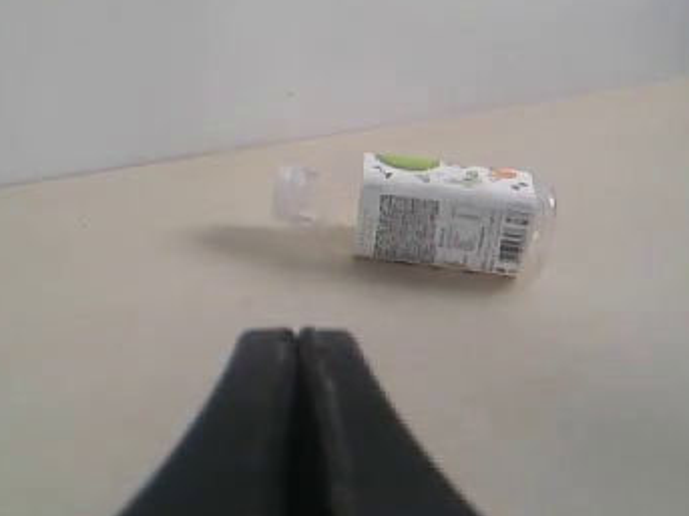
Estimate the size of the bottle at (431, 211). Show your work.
True size ≈ 18.1 cm
Opposite edges: (276, 186), (551, 231)
Size in the image = √((551 - 276)² + (231 - 186)²) = 279 px
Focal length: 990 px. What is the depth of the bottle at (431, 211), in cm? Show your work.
Depth = focal length · true size / size in the image = 990 · 18.1 / 279 = 64.2 cm
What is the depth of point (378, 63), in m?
0.847
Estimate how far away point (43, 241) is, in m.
0.636
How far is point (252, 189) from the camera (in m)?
0.735
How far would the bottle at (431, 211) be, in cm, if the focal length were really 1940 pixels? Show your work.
Depth = focal length · true size / size in the image = 1940 · 18.1 / 279 = 125.9 cm
